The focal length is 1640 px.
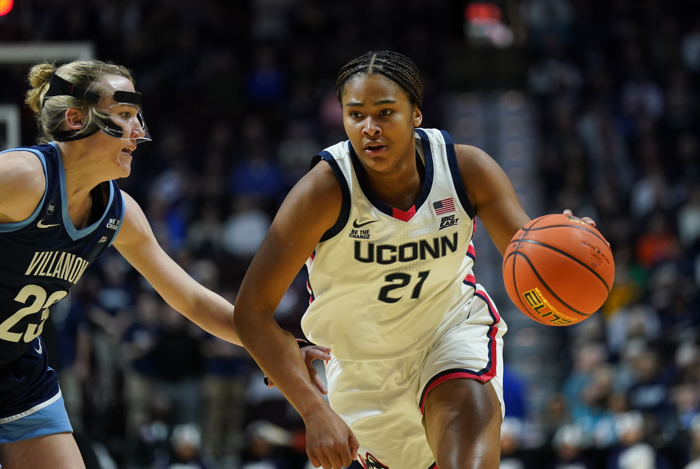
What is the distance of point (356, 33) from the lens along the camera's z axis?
2534 cm

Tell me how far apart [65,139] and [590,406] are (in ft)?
35.4

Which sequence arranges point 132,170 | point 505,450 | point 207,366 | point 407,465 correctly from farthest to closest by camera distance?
point 132,170 → point 207,366 → point 505,450 → point 407,465

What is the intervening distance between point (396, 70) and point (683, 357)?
11.1 m

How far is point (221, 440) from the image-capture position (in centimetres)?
1820

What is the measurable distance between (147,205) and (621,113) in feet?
24.0

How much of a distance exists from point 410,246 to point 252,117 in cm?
1680

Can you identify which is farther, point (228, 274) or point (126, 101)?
point (228, 274)

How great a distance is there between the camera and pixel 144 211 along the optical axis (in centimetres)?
2186

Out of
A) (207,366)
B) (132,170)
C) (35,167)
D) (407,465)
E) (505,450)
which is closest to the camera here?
(35,167)

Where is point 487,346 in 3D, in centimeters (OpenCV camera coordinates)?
(60, 48, 710)

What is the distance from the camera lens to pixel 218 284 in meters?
19.8

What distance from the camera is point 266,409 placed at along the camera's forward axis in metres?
17.8

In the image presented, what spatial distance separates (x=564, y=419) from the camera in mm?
16484

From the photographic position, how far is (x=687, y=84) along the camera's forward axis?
24.3 metres

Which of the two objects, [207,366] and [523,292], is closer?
[523,292]

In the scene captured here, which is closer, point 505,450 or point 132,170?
point 505,450

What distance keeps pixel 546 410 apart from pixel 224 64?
31.1 ft

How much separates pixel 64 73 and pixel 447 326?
6.45 ft

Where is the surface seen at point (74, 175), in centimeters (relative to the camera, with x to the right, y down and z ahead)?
(-110, -23, 654)

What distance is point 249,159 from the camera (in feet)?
73.3

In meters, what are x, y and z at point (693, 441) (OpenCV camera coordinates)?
(3.09, 1.86, 14.79)

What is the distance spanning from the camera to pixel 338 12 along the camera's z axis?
2645cm
